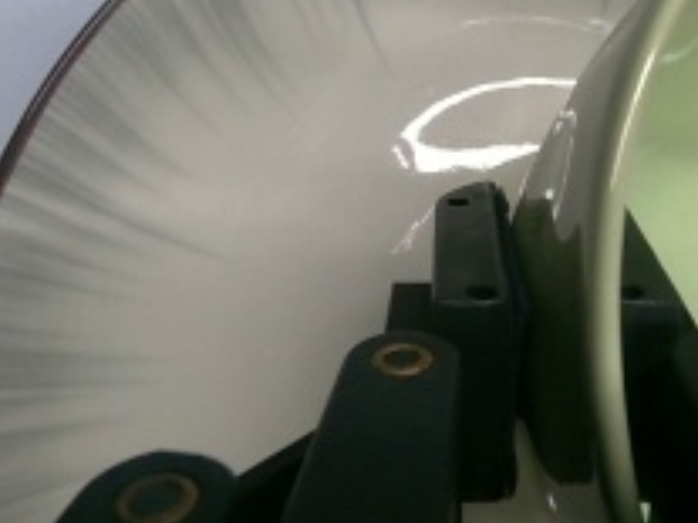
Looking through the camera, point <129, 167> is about 11 cm away.
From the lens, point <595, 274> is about 7 cm away.
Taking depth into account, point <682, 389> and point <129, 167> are 8 cm apart.
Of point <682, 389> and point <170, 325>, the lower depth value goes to point <682, 389>.
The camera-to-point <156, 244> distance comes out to 12 cm.
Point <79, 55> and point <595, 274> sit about 7 cm from each other.
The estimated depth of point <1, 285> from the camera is 10 cm.
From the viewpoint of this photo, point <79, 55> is 10 cm away.
